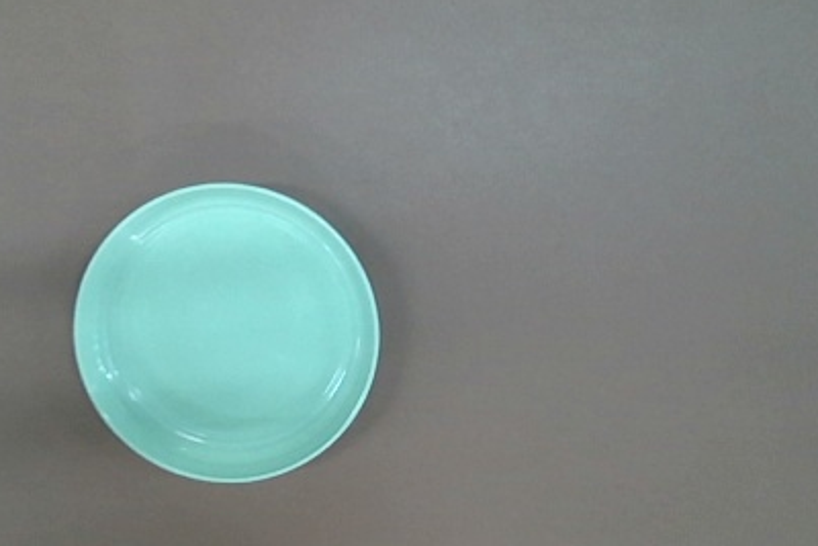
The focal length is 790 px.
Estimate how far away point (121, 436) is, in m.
0.527
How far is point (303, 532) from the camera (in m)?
0.564
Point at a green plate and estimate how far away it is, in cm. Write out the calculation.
Position in the image: (223, 320)
Edges: (74, 333), (379, 333)
Size in the image = 379 - 74 = 305 px
True size ~ 19.8 cm
Depth = focal length * true size / size in the image = 790 * 19.8 / 305 = 51.3 cm
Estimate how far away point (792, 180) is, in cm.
50.6
